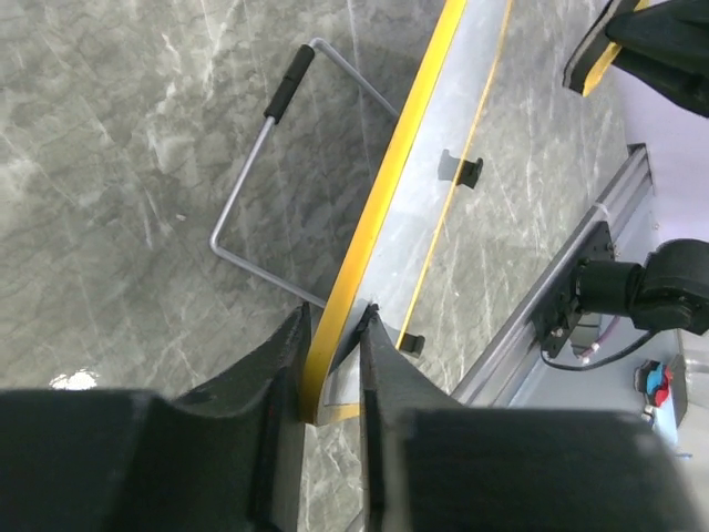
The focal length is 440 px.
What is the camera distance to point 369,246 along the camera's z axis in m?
0.125

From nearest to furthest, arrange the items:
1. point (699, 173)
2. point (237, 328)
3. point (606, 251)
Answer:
point (237, 328) < point (606, 251) < point (699, 173)

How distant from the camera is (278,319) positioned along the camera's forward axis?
274 millimetres

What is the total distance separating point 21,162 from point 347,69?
0.198m

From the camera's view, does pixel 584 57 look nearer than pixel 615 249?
Yes

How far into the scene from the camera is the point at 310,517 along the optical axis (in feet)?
0.984

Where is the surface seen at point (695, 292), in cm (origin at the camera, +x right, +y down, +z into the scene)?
(32.0, 2.2, 40.0)

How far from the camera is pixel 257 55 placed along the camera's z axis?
254 millimetres

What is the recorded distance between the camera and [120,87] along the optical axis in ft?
0.688

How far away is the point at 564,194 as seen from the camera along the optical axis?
50.2 cm

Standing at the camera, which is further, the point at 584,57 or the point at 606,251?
the point at 606,251

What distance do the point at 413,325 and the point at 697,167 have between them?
564 mm

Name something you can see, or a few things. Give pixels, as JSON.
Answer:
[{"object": "wire stand", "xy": [242, 178]}]

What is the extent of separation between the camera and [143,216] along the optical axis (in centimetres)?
22.1

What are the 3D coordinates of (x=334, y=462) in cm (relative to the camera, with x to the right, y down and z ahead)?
(-1.4, 13.9, 31.0)

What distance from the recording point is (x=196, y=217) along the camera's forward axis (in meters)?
0.238

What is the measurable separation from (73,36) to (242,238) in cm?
12.4

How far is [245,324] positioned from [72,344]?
0.291 feet
